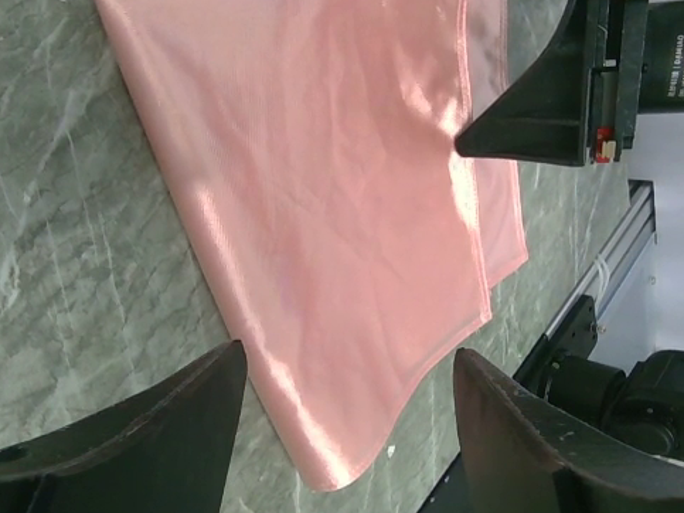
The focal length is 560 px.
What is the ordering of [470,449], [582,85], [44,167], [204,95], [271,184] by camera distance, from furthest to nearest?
[582,85]
[271,184]
[204,95]
[44,167]
[470,449]

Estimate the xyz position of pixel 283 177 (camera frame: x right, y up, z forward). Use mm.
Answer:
(-28, 38, 277)

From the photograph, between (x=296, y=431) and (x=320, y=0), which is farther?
(x=296, y=431)

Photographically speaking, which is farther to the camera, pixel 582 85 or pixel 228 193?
pixel 582 85

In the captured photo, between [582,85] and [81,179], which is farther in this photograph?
[582,85]

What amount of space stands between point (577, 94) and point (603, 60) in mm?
22

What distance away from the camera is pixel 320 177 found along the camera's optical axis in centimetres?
29.3

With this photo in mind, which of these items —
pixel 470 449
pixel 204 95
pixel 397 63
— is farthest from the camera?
pixel 397 63

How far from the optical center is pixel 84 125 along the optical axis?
21.1 centimetres

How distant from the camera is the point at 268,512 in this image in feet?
0.98

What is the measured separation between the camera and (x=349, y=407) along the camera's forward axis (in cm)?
32.7

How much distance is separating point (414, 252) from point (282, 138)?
12.4 centimetres

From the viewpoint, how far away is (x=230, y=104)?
0.25 m

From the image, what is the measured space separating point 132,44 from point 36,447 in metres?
0.18

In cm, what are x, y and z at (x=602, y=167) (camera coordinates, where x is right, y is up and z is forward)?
(26.1, 8.8, 54.6)

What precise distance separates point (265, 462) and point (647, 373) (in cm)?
33.2

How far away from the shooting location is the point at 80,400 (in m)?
0.22

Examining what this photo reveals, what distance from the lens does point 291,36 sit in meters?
0.27

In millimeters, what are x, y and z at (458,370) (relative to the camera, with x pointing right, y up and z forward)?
(30, -29, 139)

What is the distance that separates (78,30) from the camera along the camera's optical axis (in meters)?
0.21

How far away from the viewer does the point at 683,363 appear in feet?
1.44

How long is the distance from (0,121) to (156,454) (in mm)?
154

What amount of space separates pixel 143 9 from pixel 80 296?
11.3 cm
